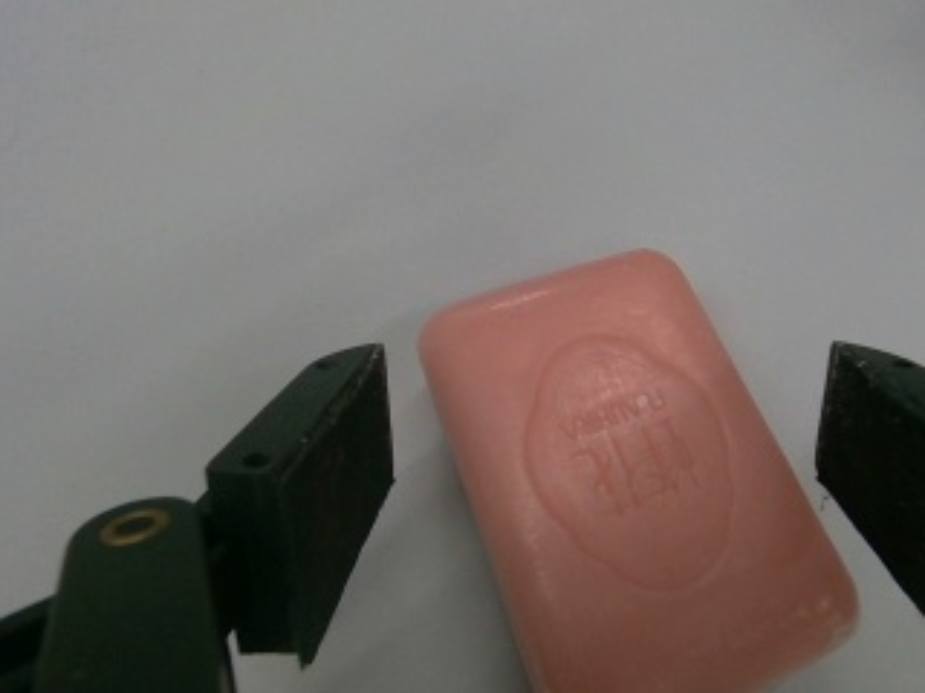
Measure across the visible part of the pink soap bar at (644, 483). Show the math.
True span ≈ 5.0 cm
Edges: (485, 538), (772, 440)
Span in the image = √((772 − 485)² + (538 − 440)²) = 303 px
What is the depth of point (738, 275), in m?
0.149
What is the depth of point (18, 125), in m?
0.158
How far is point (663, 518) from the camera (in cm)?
9.7
